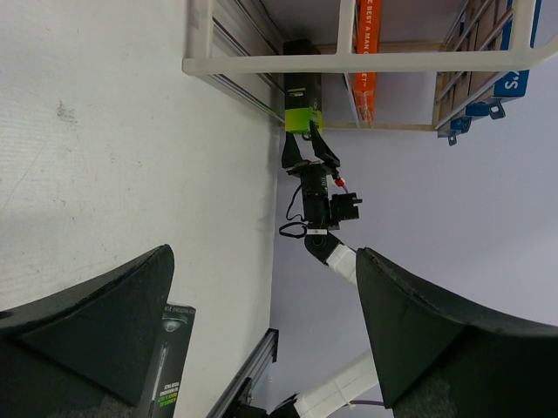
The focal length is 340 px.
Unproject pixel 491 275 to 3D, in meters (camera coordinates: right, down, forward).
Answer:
(0.509, 0.149, 0.806)

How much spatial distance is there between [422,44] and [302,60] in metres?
0.48

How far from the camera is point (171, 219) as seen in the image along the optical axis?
412mm

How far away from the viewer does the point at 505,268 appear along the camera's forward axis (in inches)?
31.39

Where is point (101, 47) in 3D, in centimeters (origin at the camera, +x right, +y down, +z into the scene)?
(-14.8, -14.0, 28.6)

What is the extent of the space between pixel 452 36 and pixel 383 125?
8.24 inches

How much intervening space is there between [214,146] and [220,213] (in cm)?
10.7

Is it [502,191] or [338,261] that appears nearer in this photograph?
[338,261]

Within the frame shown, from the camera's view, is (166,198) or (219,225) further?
(219,225)

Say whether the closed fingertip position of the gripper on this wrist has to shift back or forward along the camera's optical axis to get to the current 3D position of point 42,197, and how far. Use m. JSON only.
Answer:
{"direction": "forward", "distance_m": 0.097}

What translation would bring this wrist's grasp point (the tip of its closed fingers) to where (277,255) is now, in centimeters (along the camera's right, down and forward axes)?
(0.6, 9.9, 78.6)

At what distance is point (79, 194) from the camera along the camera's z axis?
27.8 cm

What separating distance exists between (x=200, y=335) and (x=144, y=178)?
0.27 metres

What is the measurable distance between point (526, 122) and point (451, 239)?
0.997ft

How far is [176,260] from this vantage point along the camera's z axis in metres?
0.43

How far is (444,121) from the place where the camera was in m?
0.65

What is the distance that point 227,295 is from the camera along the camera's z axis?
60.7 centimetres

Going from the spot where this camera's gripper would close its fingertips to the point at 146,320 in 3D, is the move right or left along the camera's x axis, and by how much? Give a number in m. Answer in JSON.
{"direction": "left", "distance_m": 0.040}

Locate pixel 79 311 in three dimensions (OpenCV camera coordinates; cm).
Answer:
(-4.6, 2.3, 7.9)

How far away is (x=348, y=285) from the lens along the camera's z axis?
89.6 cm

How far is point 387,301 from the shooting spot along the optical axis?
106 millimetres

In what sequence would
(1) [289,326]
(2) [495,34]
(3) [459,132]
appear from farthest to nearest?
(1) [289,326]
(3) [459,132]
(2) [495,34]

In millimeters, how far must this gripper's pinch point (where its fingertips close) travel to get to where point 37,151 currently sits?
197

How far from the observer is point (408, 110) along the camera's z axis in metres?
0.79

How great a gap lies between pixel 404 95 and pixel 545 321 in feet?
2.04

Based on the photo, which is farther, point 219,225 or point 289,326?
point 289,326

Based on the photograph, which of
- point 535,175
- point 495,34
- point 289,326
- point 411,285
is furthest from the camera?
point 289,326
